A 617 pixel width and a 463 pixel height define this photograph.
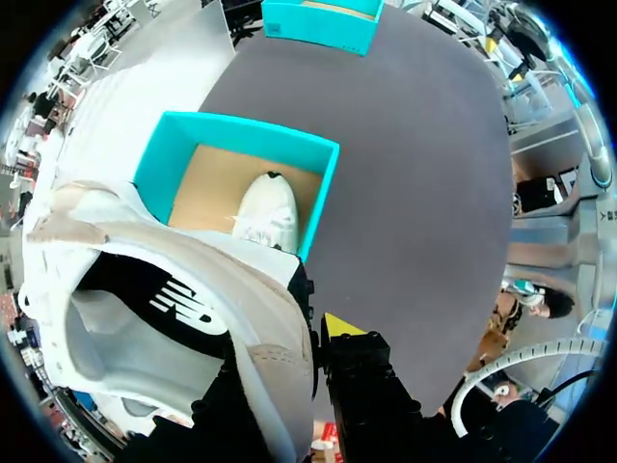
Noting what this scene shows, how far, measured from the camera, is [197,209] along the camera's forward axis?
0.364 m

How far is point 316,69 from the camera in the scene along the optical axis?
1.263 ft

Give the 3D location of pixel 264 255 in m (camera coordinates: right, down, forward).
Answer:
(-0.025, 0.011, 0.119)

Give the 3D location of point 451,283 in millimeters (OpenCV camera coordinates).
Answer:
(358, 115, 402)

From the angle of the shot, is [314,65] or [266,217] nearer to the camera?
[266,217]

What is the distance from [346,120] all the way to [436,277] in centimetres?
40.9

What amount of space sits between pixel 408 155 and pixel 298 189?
0.264 metres

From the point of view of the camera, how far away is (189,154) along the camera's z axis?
13.86 inches

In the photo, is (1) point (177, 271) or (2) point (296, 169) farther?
(2) point (296, 169)

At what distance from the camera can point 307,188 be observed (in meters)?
0.377

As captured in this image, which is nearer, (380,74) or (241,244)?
(241,244)

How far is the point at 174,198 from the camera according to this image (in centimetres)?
36.0

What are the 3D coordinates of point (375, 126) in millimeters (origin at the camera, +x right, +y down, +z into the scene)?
(154, -245, 392)

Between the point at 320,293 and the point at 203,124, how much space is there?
370mm

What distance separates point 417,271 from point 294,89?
0.498 m

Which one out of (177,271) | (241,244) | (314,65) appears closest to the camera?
(177,271)

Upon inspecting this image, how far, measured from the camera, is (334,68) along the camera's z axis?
38.7 centimetres

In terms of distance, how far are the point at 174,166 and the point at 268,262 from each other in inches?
13.54

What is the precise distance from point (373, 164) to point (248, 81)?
0.362 metres

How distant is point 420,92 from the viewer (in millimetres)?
400

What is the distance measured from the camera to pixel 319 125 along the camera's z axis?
0.385 m

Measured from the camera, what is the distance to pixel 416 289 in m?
0.397

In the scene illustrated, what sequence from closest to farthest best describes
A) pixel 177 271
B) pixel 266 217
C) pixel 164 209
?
1. pixel 177 271
2. pixel 266 217
3. pixel 164 209
